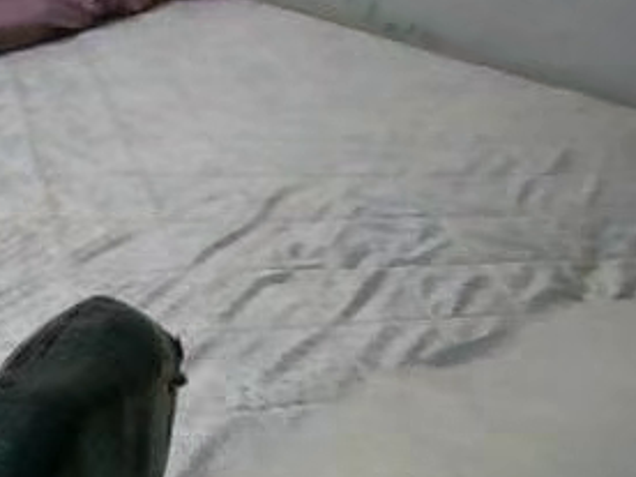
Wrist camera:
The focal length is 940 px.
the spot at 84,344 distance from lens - 0.09 m
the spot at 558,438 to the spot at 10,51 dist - 1.04 m
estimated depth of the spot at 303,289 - 0.84 m
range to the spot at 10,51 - 1.27 m
